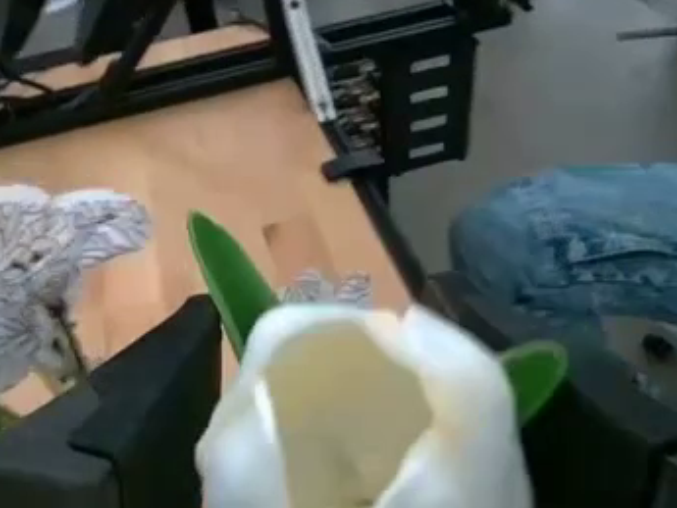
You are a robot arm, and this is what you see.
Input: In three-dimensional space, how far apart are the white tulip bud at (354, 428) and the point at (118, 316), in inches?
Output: 18.3
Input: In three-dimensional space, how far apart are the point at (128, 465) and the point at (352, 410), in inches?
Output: 1.0
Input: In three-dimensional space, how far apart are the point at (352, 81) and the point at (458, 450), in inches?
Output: 30.1
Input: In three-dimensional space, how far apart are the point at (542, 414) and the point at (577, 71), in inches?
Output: 97.9
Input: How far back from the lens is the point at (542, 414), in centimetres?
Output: 7.8
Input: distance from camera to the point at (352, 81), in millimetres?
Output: 795
